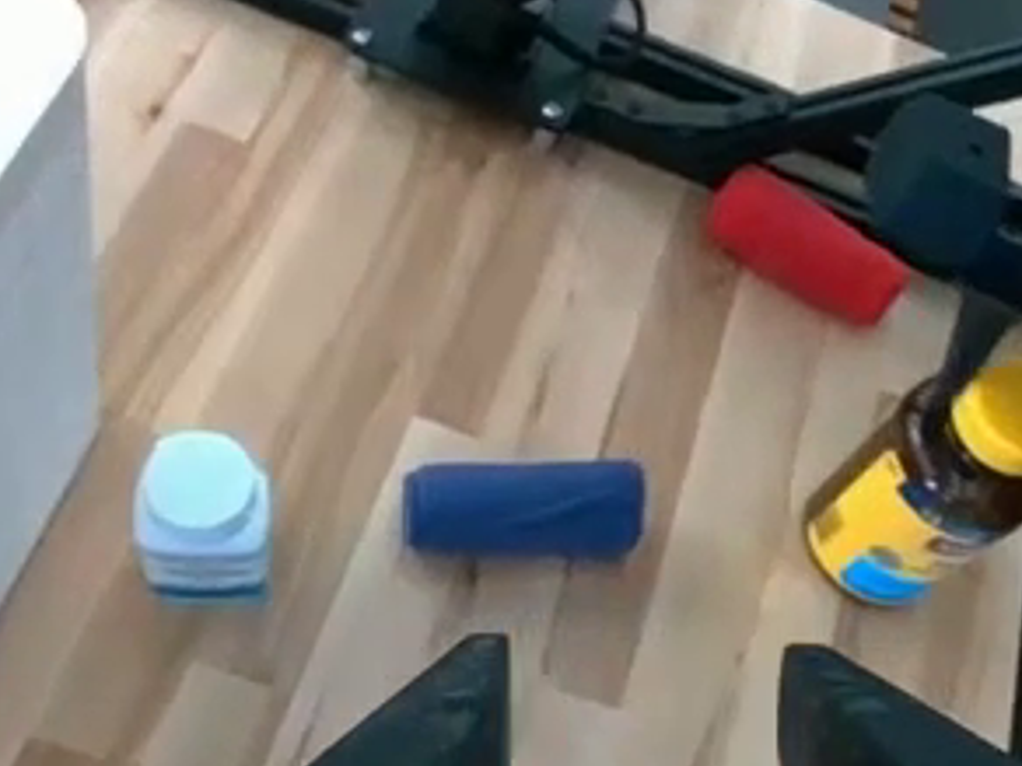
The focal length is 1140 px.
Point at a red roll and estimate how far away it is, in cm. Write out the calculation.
Location: (775, 229)
Edge pixels: (718, 192), (889, 306)
Size in the image = √((889 − 718)² + (306 − 192)²) = 206 px
True size ≈ 10.9 cm
Depth = focal length × true size ÷ size in the image = 1140 × 10.9 ÷ 206 = 60.3 cm
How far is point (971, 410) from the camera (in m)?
0.45
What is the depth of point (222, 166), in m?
0.57
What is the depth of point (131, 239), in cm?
53.9
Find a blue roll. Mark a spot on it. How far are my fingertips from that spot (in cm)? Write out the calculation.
Where the fingertips would meet: at (666, 700), depth ≈ 11.0 cm
Blue roll: at (488, 508), depth ≈ 48.6 cm
Ahead = object depth − fingertip depth = 48.6 − 11.0 = 37.6 cm
Right of the fingertips ≈ -4.1 cm
Down from the fingertips ≈ -1.6 cm
Straight-line distance = √(ahead² + right² + down²) = √(37.6² + (-4.1)² + (-1.6)²) = 37.9 cm
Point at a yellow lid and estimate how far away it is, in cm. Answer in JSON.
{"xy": [1016, 421], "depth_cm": 44.1}
